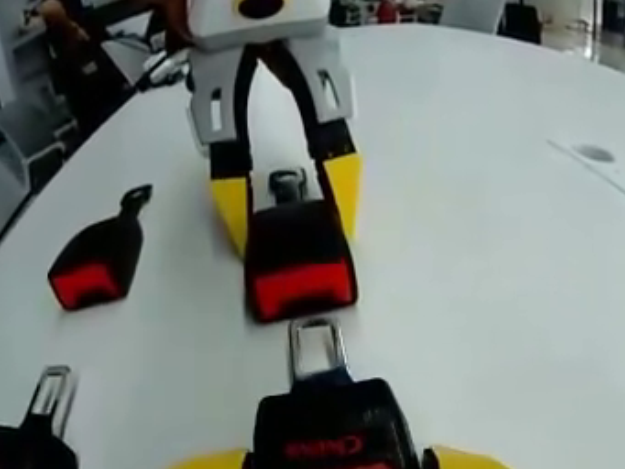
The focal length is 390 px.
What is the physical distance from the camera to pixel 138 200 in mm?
310

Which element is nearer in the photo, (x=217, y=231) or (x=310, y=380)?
(x=310, y=380)

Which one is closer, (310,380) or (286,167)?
(310,380)

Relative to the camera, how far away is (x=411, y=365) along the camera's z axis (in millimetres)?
146

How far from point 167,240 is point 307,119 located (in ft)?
0.407

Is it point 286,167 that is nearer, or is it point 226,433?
point 226,433

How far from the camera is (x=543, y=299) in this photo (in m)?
0.162

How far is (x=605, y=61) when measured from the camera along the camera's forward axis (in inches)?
144.62

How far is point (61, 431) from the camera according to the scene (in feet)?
0.440

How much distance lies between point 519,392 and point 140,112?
78.3cm

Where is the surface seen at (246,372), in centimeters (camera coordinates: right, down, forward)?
(-2.8, 5.8, 15.5)

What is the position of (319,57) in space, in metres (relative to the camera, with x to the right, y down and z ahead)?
(0.004, -0.107, 0.216)

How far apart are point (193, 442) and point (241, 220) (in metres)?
0.122

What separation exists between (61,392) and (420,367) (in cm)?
17.0

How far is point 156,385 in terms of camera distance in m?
0.154

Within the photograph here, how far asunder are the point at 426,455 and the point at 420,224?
15.2cm

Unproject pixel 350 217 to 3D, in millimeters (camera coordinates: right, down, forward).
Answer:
(22, -10, 223)

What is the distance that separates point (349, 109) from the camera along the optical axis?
0.225 m

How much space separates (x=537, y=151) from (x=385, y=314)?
24.7 centimetres

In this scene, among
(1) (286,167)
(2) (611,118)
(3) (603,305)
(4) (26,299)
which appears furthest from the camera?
(2) (611,118)

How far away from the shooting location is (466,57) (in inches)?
29.00

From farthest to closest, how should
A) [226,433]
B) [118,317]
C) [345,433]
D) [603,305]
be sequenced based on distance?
[118,317]
[603,305]
[226,433]
[345,433]

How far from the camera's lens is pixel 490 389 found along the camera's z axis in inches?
5.09
